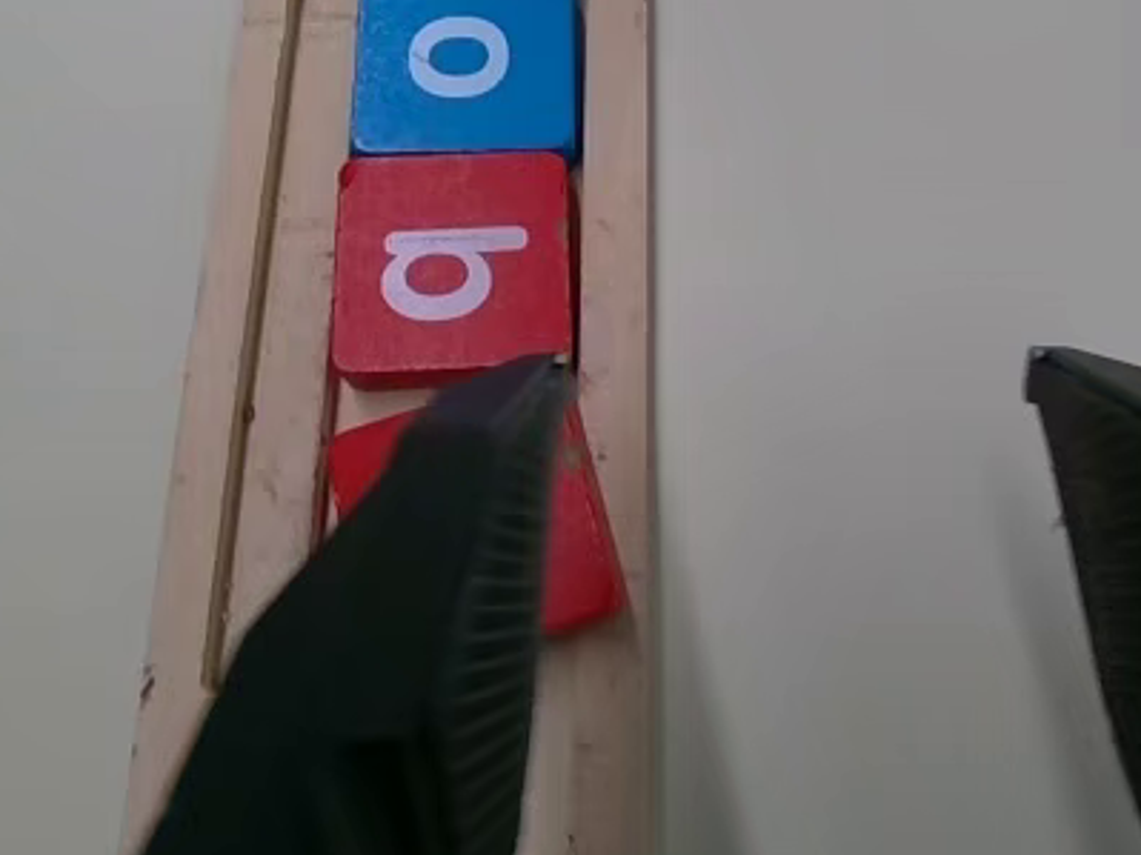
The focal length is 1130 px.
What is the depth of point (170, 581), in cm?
13.1
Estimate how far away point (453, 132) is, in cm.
15.1
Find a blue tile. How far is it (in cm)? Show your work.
Position in the image: (467, 70)
Edge pixels: (358, 61), (576, 61)
Apparent span = 576 - 358 = 218 px
True span ≈ 3.0 cm
Distance from the camera = focal length × true span / apparent span = 1130 × 3.0 / 218 = 15.6 cm
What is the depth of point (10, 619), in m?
0.13
